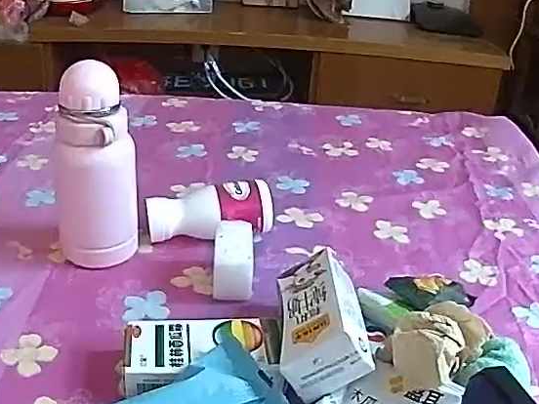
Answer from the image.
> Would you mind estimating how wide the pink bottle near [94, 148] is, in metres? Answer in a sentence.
Width-wise, the pink bottle near [94, 148] comes in at 0.065 m.
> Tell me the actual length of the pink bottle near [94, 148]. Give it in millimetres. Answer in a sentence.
Physically, the pink bottle near [94, 148] is about 170 mm in length.
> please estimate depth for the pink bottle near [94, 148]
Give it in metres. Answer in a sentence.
Relative to the camera, the pink bottle near [94, 148] sits at a depth of 0.451 m.
